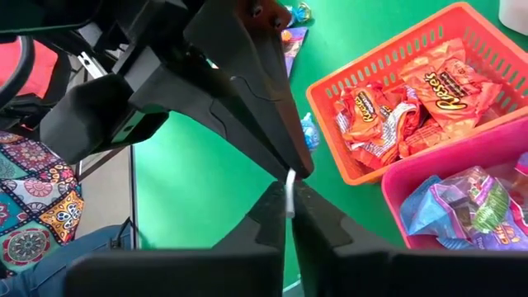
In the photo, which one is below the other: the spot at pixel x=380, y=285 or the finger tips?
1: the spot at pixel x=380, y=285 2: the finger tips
1
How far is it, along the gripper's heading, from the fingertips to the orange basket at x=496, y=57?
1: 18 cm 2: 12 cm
2
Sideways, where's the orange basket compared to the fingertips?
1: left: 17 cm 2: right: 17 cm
2
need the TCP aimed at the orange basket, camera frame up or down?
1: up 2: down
1
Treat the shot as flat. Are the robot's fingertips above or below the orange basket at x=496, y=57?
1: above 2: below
2
